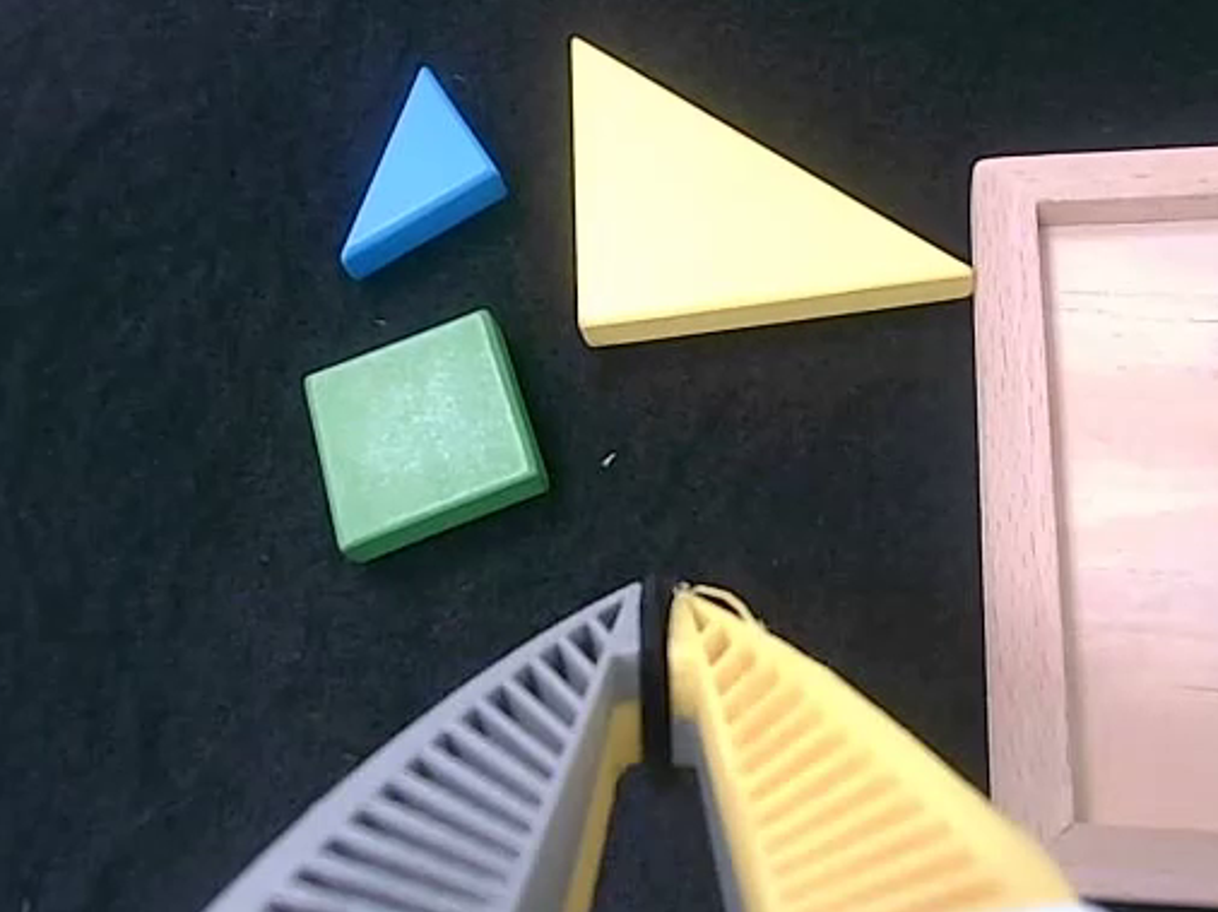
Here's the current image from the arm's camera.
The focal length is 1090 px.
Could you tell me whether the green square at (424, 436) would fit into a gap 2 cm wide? no
